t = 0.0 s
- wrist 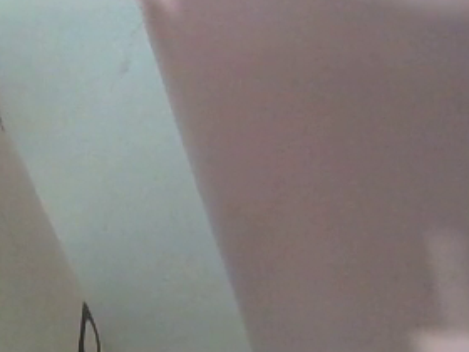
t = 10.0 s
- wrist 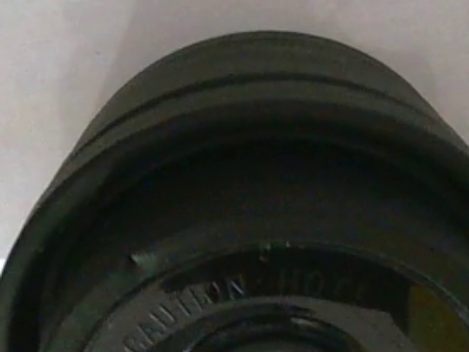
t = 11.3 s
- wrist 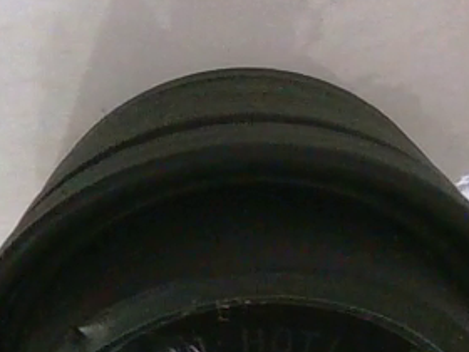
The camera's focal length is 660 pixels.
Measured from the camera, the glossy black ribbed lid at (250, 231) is 0.081 metres away.
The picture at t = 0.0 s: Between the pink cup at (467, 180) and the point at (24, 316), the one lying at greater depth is the point at (24, 316).
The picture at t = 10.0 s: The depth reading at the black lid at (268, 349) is 0.085 metres.
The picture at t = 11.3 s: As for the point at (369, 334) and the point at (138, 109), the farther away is the point at (138, 109).
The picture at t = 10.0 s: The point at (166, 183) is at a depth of 0.089 metres.
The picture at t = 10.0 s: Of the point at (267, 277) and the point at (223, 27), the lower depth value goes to the point at (267, 277).
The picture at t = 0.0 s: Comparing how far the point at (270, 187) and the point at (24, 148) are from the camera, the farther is the point at (24, 148).
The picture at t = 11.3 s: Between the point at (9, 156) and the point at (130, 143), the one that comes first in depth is the point at (130, 143).
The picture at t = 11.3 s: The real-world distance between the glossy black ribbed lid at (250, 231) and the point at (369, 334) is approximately 0.019 metres.
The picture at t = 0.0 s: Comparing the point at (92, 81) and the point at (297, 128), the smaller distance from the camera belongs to the point at (297, 128).
